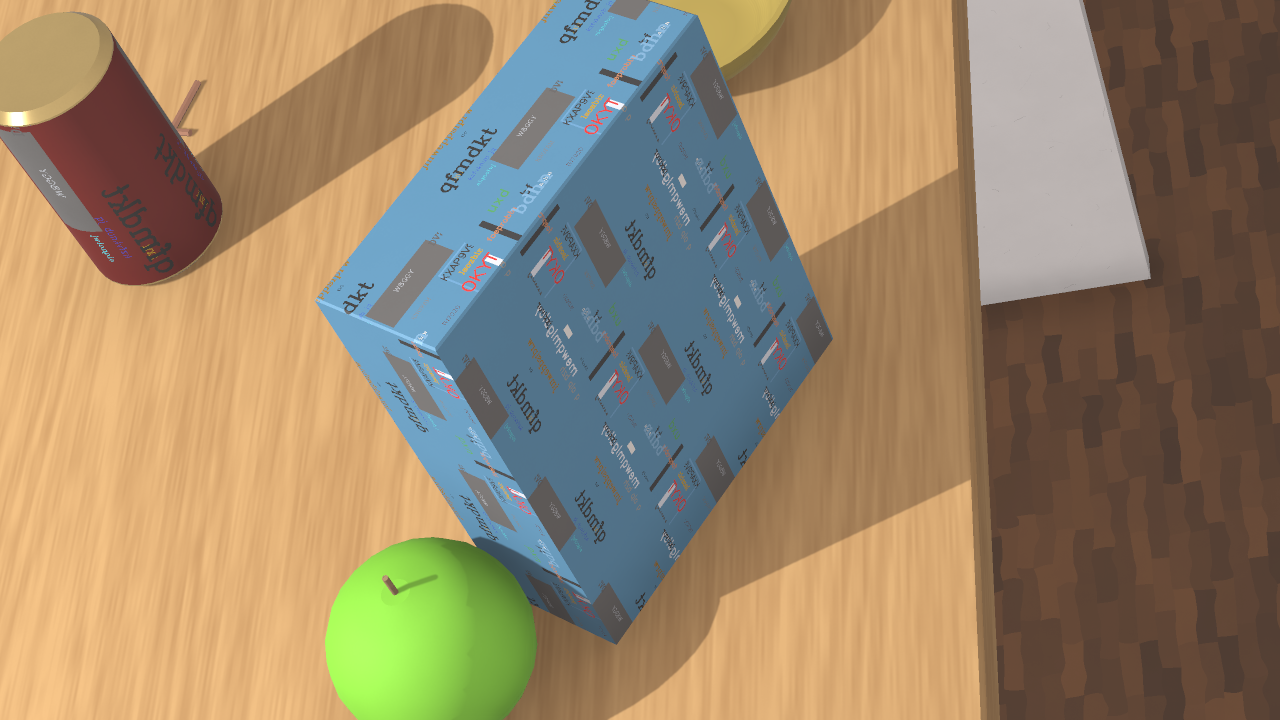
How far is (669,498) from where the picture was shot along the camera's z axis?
1023mm

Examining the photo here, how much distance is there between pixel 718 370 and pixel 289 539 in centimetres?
21.0

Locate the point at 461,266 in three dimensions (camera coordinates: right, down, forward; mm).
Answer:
(-60, -32, 898)

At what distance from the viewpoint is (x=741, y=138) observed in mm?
983

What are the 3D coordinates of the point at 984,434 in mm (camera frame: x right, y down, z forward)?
(138, 30, 1061)

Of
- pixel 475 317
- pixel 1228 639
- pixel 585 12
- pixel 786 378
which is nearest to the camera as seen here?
pixel 475 317

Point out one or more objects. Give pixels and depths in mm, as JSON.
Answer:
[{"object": "hex key", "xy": [185, 108], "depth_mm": 1289}, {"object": "can", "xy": [103, 150], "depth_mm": 1156}]

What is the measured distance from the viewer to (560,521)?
3.179ft

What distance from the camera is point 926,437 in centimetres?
104.0

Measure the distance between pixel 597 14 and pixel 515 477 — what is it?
16.9cm

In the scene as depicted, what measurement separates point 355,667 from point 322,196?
314mm

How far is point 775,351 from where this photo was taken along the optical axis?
1050mm

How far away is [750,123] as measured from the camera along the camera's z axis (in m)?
1.170

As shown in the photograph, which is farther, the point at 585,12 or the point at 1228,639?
the point at 1228,639

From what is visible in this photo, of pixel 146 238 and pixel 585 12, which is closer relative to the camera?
pixel 585 12

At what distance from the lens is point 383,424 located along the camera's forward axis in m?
1.131

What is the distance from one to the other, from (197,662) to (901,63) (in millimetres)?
398

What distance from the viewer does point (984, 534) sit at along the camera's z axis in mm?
1021
